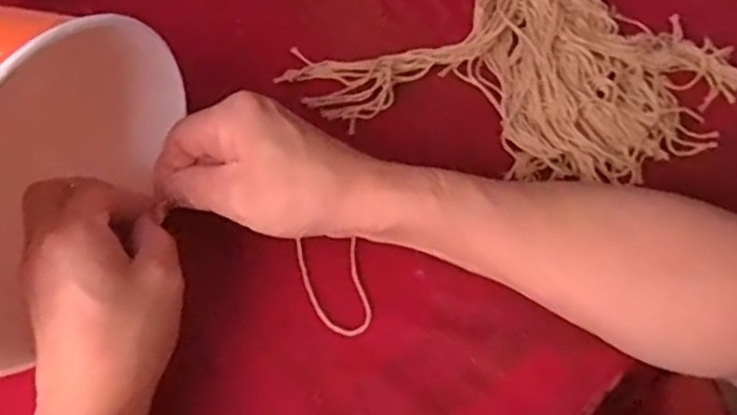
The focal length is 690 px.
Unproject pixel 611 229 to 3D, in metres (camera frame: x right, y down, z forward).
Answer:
(0.117, 0.010, 0.338)

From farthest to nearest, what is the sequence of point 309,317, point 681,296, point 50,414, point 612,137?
point 612,137
point 309,317
point 681,296
point 50,414

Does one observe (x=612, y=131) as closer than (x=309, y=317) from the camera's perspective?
No

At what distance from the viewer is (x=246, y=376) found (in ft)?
1.18

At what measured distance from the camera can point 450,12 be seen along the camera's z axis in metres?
0.51

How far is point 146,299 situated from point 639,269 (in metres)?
0.23

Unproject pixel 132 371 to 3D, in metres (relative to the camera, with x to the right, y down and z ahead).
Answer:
(-0.101, 0.069, 0.300)

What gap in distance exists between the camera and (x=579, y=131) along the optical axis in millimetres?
430

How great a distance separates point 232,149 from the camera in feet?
1.12

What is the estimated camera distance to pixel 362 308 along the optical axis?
0.38 m

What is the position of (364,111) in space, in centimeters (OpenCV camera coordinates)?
(-0.3, -6.4, 44.5)

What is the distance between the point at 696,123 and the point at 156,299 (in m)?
0.36

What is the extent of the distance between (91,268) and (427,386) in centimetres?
17.5

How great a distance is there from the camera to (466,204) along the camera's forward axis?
34.0 cm

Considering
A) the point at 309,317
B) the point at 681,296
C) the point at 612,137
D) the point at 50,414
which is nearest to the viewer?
the point at 50,414

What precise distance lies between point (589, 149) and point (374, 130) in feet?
0.44

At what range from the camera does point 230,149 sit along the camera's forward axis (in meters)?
0.34

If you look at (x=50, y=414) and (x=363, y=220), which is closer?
(x=50, y=414)

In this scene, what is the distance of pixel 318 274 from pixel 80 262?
130 mm

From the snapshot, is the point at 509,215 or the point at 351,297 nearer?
the point at 509,215

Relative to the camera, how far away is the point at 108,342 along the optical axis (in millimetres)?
297

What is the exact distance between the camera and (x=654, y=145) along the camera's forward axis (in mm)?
435

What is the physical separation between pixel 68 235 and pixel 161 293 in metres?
0.05
